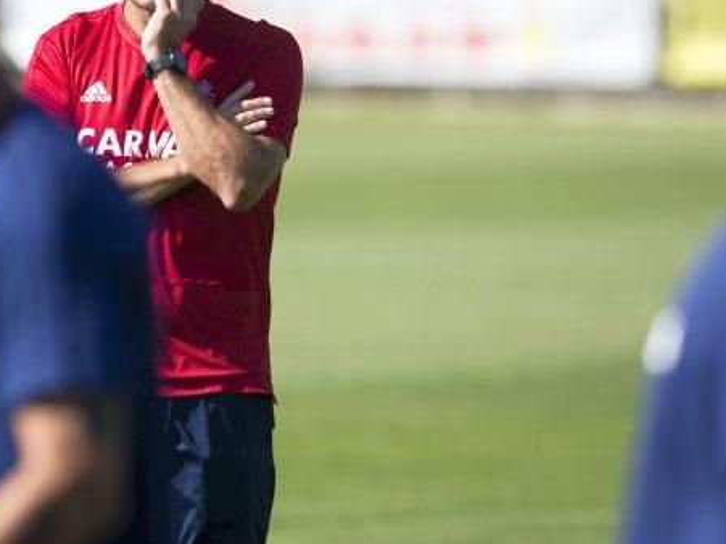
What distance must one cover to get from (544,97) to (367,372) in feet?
152

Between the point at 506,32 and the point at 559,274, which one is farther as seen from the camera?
the point at 506,32

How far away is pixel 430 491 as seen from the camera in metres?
23.1

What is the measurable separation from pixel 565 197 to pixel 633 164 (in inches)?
272

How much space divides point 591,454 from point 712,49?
48.1 metres

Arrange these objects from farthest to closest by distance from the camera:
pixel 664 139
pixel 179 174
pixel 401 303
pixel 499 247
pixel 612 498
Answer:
pixel 664 139 → pixel 499 247 → pixel 401 303 → pixel 612 498 → pixel 179 174

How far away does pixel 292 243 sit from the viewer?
42.7 metres

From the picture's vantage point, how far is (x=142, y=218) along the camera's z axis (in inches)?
277

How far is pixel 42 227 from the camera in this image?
6619 mm

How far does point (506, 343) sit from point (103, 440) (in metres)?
25.9

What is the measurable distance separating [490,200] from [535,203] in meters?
0.74

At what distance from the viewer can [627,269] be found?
130 ft

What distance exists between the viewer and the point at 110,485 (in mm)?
6619

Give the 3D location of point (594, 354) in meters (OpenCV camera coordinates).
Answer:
(1.49, 0.53, 31.50)

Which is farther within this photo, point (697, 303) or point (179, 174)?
point (179, 174)

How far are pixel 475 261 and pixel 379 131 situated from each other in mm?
25429

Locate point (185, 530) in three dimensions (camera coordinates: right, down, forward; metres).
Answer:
(-0.45, 0.65, 12.34)

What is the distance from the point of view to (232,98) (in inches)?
498

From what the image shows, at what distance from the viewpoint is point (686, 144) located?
63.2 metres

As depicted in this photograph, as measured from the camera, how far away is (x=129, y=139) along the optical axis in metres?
12.6

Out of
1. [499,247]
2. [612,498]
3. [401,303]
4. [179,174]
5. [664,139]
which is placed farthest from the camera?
[664,139]

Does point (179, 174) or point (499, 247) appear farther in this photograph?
point (499, 247)

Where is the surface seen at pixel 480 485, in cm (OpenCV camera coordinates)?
(56, 102, 2352)
